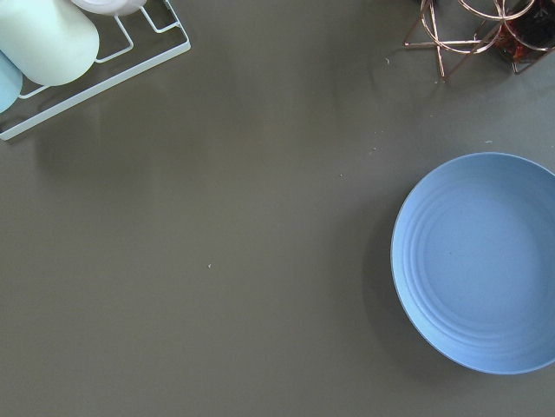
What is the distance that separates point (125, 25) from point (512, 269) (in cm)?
50.1

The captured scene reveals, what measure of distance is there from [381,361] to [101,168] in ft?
1.162

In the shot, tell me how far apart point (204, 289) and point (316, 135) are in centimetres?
20.4

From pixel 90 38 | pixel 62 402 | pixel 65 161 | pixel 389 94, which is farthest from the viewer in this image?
pixel 389 94

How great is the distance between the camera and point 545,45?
425 mm

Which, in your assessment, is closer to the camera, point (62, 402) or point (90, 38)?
point (90, 38)

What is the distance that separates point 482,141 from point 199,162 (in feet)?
1.046

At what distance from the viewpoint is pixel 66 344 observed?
399 mm

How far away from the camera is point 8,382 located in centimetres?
39.0

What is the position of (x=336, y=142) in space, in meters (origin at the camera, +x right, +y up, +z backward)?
(0.064, 0.076, -0.446)

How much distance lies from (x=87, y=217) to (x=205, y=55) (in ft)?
0.717

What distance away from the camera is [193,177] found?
431 mm

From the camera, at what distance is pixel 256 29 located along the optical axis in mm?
460

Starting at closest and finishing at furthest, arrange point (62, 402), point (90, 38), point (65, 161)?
point (90, 38) → point (62, 402) → point (65, 161)

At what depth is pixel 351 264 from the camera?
1.403ft

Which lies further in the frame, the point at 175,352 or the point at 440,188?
the point at 440,188

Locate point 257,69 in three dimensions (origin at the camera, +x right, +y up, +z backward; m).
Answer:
(-0.023, 0.158, -0.453)

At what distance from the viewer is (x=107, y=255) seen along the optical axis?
0.414 meters

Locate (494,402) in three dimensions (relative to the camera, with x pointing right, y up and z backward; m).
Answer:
(0.224, -0.198, -0.415)

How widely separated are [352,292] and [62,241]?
30.4 cm

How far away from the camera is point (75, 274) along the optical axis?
1.342 feet

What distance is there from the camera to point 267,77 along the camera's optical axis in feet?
1.484

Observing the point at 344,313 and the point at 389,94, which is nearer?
the point at 344,313
